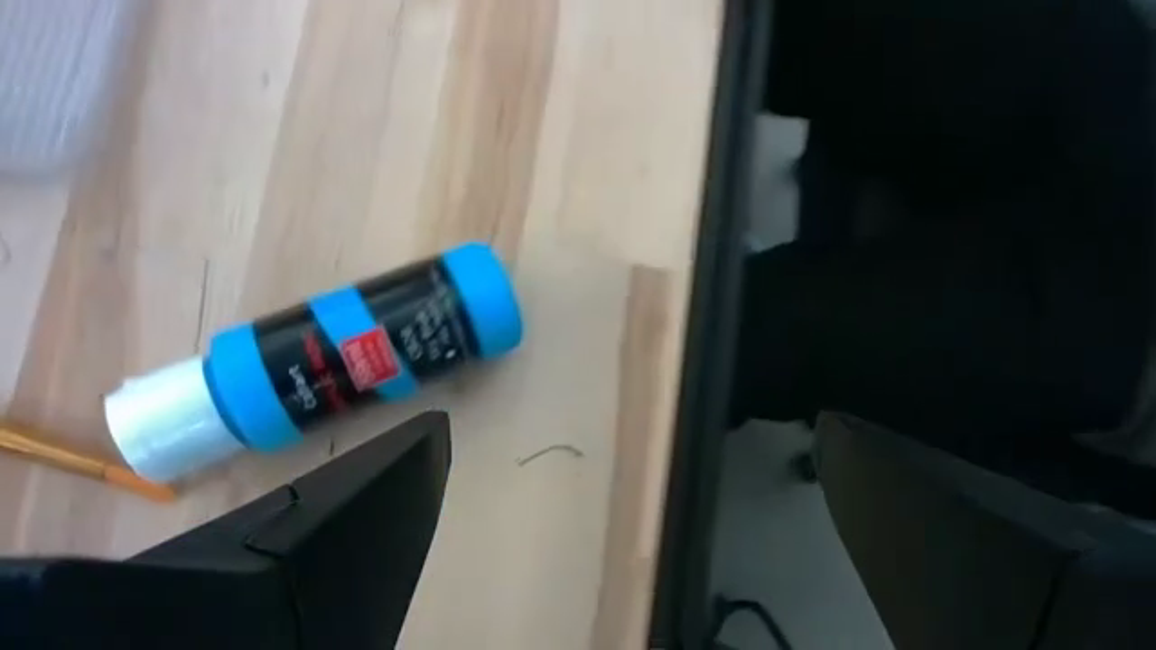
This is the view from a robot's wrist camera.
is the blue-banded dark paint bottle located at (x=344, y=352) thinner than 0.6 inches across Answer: no
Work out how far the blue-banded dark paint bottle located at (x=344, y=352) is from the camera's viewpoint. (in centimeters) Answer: 14.6
